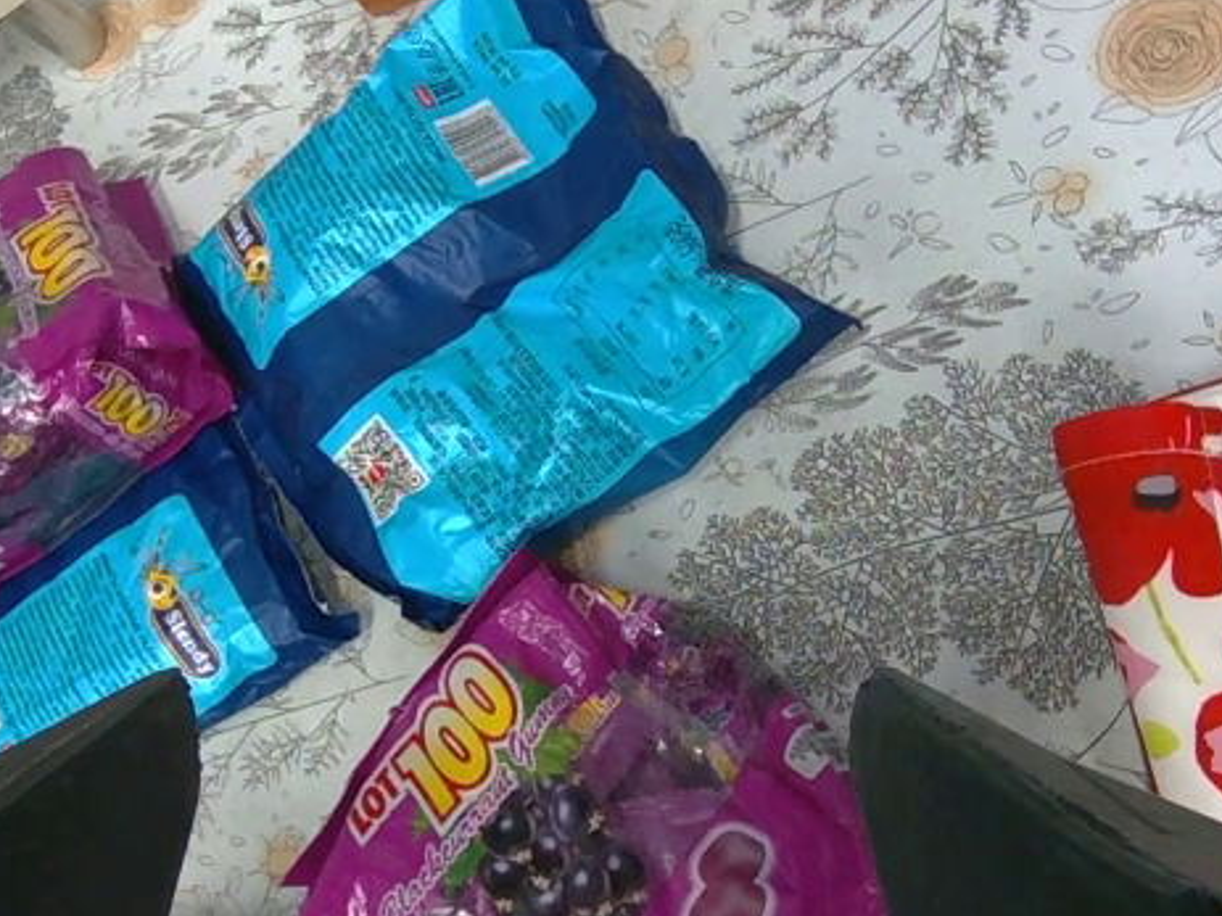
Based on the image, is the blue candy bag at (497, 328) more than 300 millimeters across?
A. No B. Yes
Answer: A. No
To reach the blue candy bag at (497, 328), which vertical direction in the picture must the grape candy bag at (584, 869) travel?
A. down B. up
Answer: B. up
